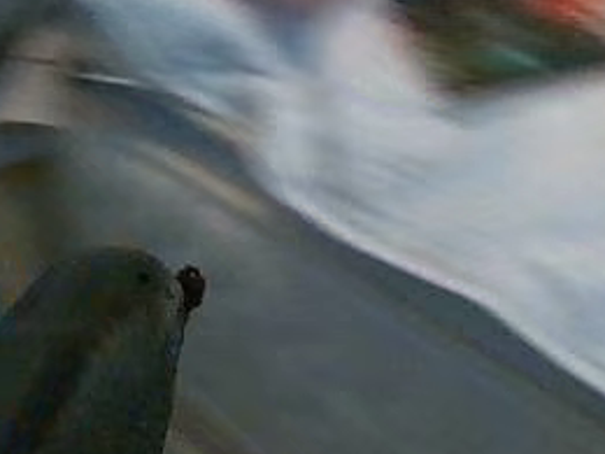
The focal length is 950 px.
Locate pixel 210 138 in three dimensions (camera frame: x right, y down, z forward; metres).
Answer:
(-0.058, -0.058, 0.630)

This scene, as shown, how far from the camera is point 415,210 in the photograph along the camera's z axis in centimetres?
50.6

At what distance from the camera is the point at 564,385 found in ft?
1.469

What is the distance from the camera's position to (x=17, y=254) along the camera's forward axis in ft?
2.962

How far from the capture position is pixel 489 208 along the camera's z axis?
0.484 m

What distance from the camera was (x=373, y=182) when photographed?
532 mm

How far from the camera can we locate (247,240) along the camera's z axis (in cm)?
61.8

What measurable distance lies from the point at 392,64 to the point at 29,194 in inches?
16.40

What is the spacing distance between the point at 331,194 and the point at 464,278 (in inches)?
4.28

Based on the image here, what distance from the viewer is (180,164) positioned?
0.660 m

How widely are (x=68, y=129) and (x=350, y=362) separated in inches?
12.21

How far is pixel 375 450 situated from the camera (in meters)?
0.596

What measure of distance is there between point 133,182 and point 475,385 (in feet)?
1.026

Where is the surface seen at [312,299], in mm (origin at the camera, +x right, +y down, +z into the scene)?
(8, 44, 587)

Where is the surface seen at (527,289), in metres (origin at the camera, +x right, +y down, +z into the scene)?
(0.109, 0.031, 0.452)

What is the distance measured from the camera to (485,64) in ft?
1.781
